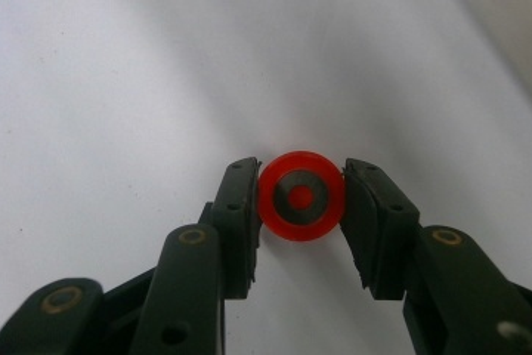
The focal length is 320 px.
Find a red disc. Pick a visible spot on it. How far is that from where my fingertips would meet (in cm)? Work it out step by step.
Where the fingertips would meet: pixel (301, 196), depth: about 11.2 cm
Red disc: pixel (308, 161), depth: about 9.1 cm
Ahead = object depth - fingertip depth = 9.1 - 11.2 = -2.1 cm
Right of the fingertips: about 0.0 cm
Down from the fingertips: about -1.1 cm
Distance = sqrt(ahead^2 + right^2 + down^2) = sqrt((-2.1)^2 + 0.0^2 + (-1.1)^2) = 2.4 cm
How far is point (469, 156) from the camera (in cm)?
12.2
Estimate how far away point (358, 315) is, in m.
0.12
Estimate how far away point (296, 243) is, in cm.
12.0
